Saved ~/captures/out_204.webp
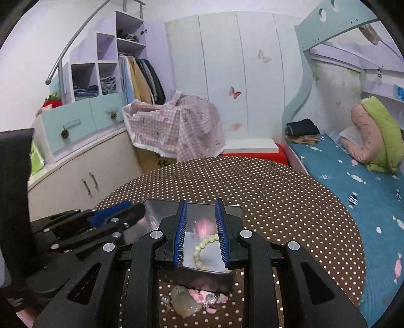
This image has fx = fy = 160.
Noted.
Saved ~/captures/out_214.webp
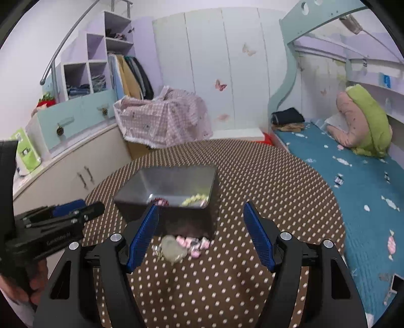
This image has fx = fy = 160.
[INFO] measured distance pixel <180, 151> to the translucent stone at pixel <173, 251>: 35.1 cm
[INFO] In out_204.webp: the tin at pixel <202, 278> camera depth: 12.2 cm
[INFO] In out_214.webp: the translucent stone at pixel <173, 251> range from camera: 18.1 cm
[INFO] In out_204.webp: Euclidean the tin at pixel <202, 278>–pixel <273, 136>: 169.0 cm
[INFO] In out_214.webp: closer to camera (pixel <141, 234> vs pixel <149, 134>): Pixel <141, 234>
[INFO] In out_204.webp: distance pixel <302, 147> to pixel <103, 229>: 144.1 cm
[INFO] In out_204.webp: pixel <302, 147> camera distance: 113.7 cm
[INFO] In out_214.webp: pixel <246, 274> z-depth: 14.4 cm
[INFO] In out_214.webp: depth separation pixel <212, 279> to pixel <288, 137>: 102.4 cm
